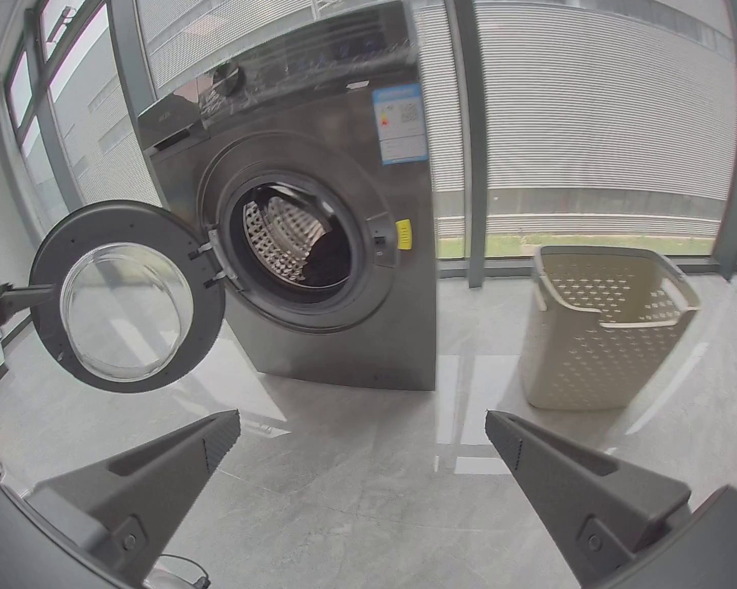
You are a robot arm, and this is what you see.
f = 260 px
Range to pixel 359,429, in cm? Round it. Roughly 65 cm.
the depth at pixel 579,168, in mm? Roughly 778 mm.
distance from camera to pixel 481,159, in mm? Roughly 760 mm.
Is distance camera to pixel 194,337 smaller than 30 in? Yes.
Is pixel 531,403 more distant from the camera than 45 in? No.
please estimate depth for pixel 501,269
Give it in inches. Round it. Roughly 42 in.
